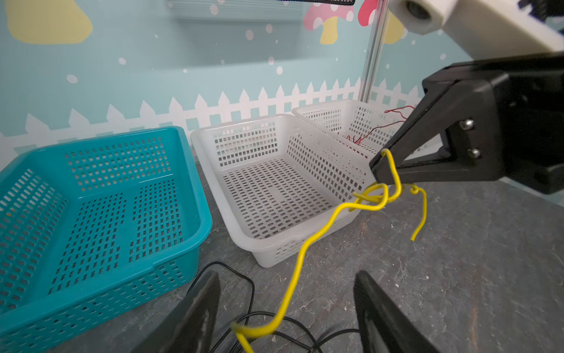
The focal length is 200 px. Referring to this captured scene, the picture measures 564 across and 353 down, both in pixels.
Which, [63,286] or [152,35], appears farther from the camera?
[152,35]

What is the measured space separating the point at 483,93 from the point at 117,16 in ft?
1.819

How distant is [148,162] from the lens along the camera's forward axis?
0.448 meters

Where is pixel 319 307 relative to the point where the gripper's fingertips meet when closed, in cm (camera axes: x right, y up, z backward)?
(4.5, -11.9, -16.7)

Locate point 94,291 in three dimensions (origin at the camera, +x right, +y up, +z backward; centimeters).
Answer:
(-16.7, -9.9, -17.2)

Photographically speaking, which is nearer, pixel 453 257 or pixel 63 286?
pixel 63 286

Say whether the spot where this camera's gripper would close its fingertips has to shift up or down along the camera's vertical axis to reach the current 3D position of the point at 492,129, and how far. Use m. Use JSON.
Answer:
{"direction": "up", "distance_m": 0.075}

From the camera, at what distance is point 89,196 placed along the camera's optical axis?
0.409 m

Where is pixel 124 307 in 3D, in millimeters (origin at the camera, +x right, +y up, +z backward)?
(-197, -156, -239)

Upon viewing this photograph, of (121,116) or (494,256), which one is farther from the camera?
(121,116)

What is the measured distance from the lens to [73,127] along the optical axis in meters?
0.404

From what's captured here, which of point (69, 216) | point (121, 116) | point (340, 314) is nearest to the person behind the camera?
point (340, 314)

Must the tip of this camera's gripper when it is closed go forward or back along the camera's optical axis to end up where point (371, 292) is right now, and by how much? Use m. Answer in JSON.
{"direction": "back", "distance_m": 0.020}

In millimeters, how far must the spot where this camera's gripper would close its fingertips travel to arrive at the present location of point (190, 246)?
153

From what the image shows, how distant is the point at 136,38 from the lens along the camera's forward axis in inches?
15.66

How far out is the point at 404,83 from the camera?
69.0 cm

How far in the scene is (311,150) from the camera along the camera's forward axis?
46.9 centimetres

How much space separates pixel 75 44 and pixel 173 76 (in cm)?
15.8

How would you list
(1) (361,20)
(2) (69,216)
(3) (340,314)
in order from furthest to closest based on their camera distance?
(1) (361,20) → (2) (69,216) → (3) (340,314)

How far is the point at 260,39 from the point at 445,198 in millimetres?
580

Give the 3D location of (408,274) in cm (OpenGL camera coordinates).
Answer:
(18.7, -14.9, -30.0)

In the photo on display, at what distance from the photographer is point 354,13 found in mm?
643

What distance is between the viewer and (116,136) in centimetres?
40.8

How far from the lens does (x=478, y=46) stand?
0.422 feet

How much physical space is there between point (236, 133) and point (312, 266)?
0.333 m

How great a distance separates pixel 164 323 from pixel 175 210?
1.199 ft

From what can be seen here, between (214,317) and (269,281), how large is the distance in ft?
0.716
